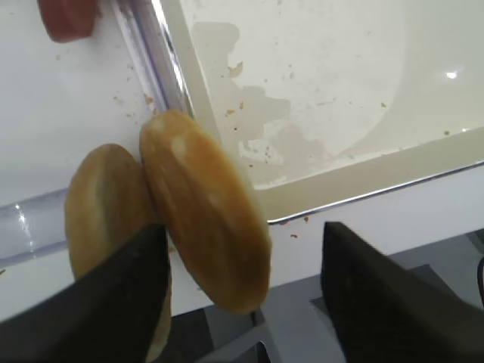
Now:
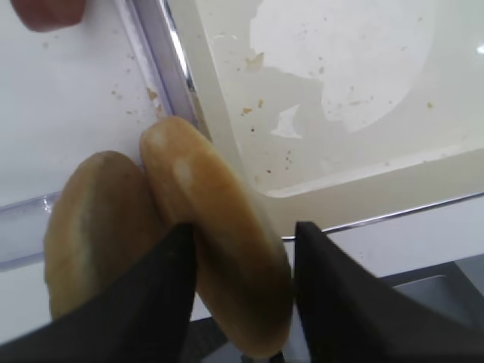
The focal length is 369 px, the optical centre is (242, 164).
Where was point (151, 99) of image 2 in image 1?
[147, 103]
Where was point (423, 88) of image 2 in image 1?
[377, 90]
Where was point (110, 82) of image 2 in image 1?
[111, 88]
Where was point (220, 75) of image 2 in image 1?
[206, 81]
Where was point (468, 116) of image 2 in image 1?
[417, 113]
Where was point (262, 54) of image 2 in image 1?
[242, 63]
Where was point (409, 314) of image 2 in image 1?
on the gripper
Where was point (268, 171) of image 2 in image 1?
[250, 165]
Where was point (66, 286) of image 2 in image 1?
[85, 237]
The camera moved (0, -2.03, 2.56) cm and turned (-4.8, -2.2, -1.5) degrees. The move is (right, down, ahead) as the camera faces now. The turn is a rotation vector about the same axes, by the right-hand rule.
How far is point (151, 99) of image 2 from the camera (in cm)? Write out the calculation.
Match in image 1: (147, 103)
Lens distortion: small
Corrected for the turn = (147, 103) rotated by (4.8, 2.2, 1.5) degrees = (162, 69)
Disparity in y = 69 - 99 = -30 px
Pixels from centre = 69 - 164 = -95 px
Depth = (focal length * move down - pixels from centre * move ahead) / disparity = (369 * (-2.03) - (-95) * 2.56) / (-30) = (-749.07 - (-243.2)) / (-30) = -505.87 / (-30) = 16.9 cm
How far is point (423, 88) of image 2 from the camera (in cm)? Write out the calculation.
Match in image 1: (377, 90)
Lens distortion: small
Corrected for the turn = (377, 90) rotated by (4.8, 2.2, 1.5) degrees = (399, 60)
Disparity in y = 60 - 88 = -28 px
Pixels from centre = 60 - 164 = -104 px
Depth = (focal length * move down - pixels from centre * move ahead) / disparity = (369 * (-2.03) - (-104) * 2.56) / (-28) = (-749.07 - (-266.24)) / (-28) = -482.83 / (-28) = 17.2 cm
